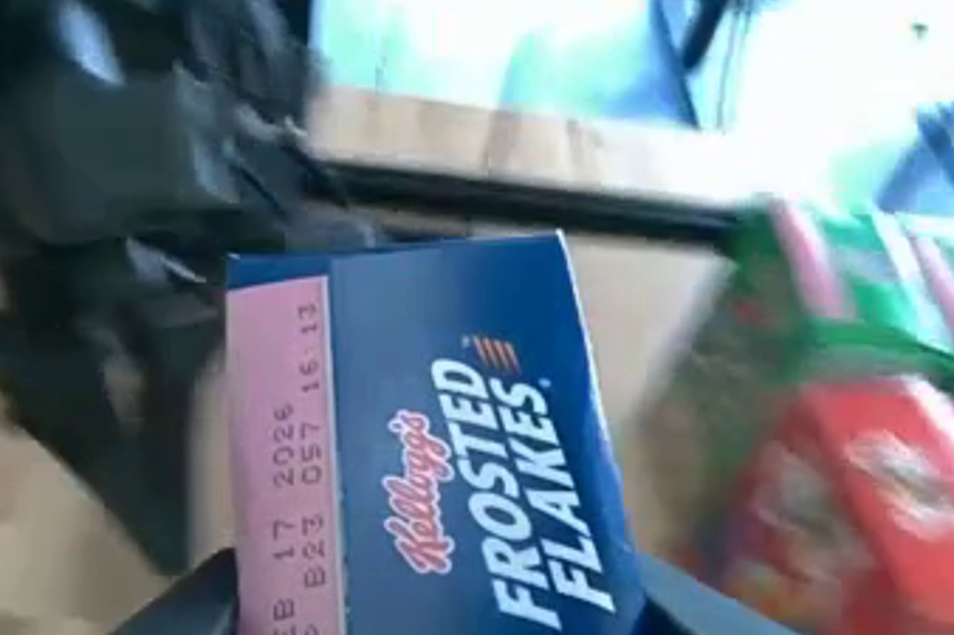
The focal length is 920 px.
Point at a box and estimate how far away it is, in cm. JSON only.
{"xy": [433, 531], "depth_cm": 9.1}
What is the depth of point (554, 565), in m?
0.09
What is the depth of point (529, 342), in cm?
10.5
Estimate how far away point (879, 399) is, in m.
0.24
